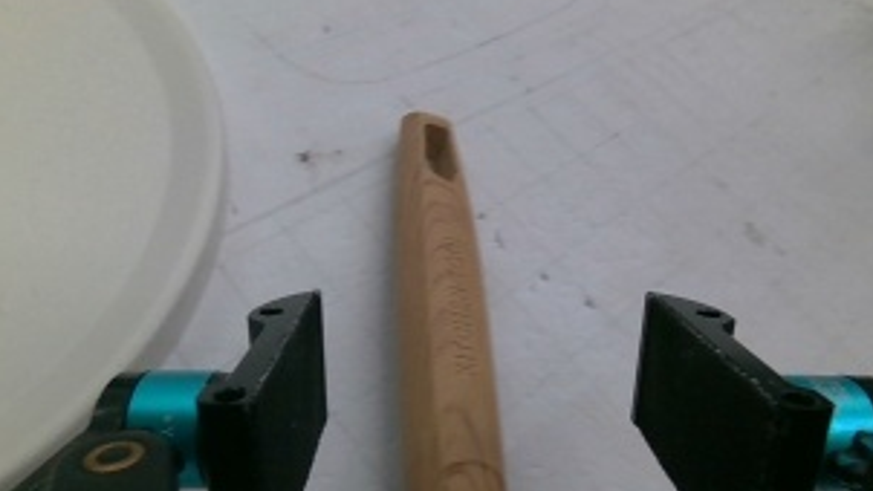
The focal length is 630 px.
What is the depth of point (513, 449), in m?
0.149
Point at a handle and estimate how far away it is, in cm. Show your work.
Location: (449, 353)
Edge pixels: (399, 345), (488, 338)
Apparent size = √((488 − 399)² + (345 − 338)²) = 89 px
Real size ≈ 2.1 cm
Depth = focal length × real size / apparent size = 630 × 2.1 / 89 = 14.9 cm
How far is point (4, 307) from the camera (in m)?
0.126
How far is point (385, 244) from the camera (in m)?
0.170
